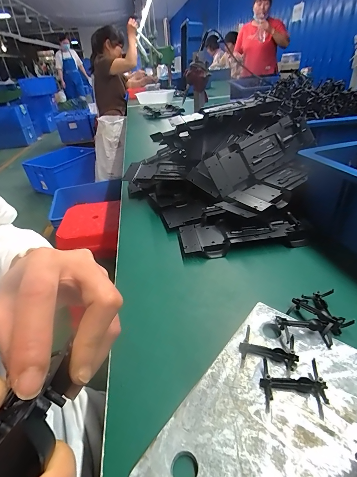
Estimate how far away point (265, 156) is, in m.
0.45
